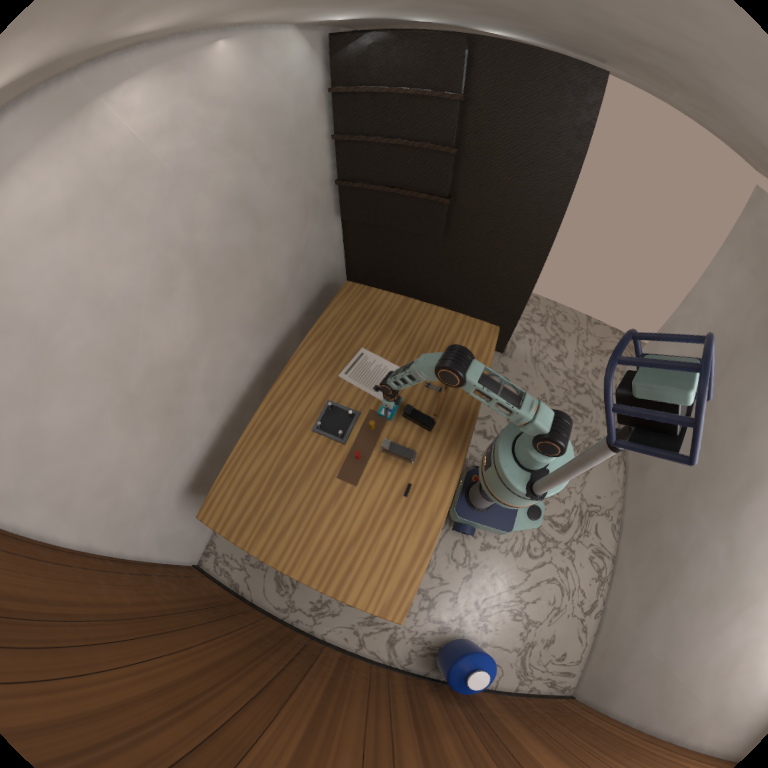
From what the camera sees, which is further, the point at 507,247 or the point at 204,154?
the point at 507,247

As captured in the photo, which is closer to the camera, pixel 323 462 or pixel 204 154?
pixel 204 154

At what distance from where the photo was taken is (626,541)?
5.287ft

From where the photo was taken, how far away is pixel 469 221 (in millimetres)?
1751

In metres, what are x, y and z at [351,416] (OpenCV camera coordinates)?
(-0.154, 0.154, 1.473)

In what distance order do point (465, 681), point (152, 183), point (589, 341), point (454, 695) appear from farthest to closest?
point (589, 341) > point (454, 695) > point (465, 681) > point (152, 183)

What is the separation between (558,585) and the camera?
5.246 feet

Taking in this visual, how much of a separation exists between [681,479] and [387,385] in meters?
2.00

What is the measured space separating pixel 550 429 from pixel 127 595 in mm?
1705

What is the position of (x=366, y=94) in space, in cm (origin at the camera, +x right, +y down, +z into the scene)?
(-9.7, -159.8, 120.4)

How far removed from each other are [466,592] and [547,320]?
257.3cm

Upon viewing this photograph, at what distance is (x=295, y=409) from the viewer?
150.3 centimetres

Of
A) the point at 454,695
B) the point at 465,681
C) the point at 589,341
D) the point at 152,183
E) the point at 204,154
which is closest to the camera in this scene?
the point at 152,183

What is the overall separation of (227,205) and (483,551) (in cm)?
239.6

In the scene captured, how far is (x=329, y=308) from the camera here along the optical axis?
6.117ft

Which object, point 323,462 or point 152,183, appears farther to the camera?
point 323,462

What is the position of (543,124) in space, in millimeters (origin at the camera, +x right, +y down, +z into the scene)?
(814, -1324, 1059)

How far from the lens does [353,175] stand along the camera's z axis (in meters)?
1.70

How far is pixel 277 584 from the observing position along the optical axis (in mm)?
1638

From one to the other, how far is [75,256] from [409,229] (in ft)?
6.12

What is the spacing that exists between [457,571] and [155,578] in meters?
1.75

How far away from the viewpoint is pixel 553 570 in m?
1.66

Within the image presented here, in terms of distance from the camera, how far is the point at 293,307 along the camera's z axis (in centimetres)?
198.2
